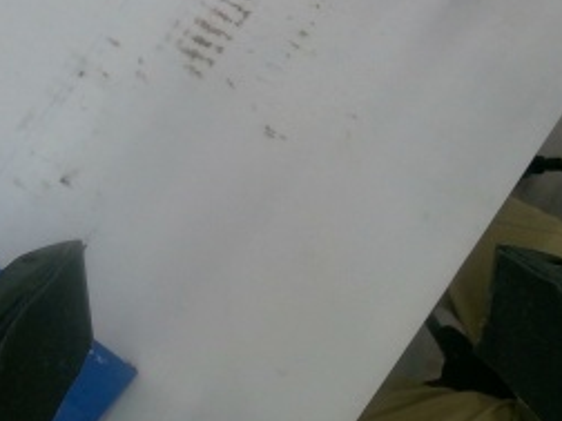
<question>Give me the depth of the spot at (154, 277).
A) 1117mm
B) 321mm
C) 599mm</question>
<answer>B</answer>
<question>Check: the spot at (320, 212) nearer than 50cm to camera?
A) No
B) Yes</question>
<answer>B</answer>
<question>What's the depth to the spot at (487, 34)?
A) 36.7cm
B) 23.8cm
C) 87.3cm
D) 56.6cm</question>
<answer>A</answer>
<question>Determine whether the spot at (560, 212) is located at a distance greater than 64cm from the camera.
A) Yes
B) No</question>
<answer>A</answer>
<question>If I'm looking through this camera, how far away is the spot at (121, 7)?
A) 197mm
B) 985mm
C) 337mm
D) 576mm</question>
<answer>C</answer>
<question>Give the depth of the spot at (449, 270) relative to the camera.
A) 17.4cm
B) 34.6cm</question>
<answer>B</answer>
